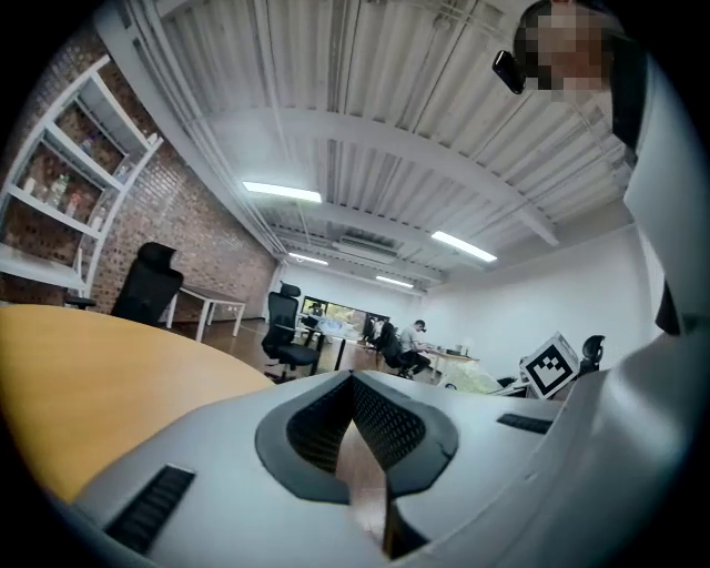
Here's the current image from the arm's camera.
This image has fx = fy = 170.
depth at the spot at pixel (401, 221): 2960 mm
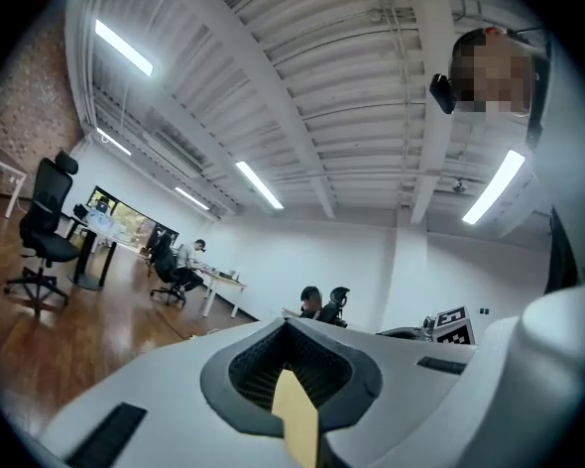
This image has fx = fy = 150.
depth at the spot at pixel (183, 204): 4647 mm
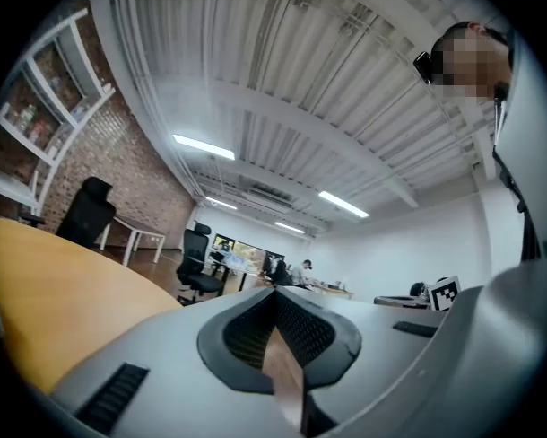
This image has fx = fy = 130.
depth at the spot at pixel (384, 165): 1730 mm
